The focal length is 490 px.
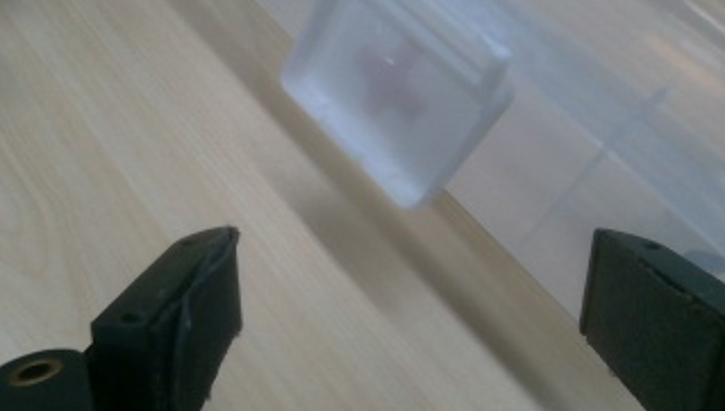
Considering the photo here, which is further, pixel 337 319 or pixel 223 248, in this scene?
pixel 337 319

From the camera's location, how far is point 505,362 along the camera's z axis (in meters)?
0.18

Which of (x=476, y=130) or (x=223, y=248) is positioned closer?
(x=223, y=248)

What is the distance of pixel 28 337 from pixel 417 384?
14.5 cm

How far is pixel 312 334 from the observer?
0.606ft

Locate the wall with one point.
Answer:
(592, 146)

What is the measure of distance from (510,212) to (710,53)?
14.9cm

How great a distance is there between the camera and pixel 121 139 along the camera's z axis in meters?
0.22

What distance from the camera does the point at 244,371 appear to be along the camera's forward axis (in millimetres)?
178

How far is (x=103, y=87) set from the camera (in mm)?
227

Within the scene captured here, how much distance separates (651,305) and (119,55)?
240mm

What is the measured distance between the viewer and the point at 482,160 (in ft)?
0.64

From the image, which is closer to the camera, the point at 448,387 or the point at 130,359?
the point at 130,359

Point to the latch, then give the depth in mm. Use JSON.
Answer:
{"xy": [396, 98], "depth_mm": 155}

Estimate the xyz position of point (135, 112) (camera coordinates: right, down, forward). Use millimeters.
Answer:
(-101, -42, 221)

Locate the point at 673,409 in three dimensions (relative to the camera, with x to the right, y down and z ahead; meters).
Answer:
(0.048, 0.031, 0.074)

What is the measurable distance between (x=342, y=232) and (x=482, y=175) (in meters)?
0.06

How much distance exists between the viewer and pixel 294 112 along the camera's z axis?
22.4 cm

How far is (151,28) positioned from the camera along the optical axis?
9.48 inches
